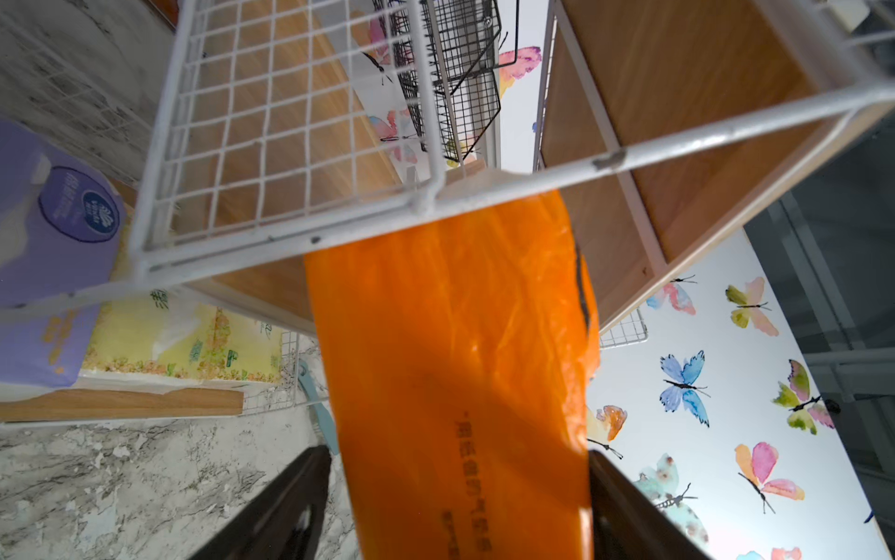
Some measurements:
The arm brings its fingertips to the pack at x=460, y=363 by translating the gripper 0.002 meters right, 0.038 meters up and 0.003 meters back.
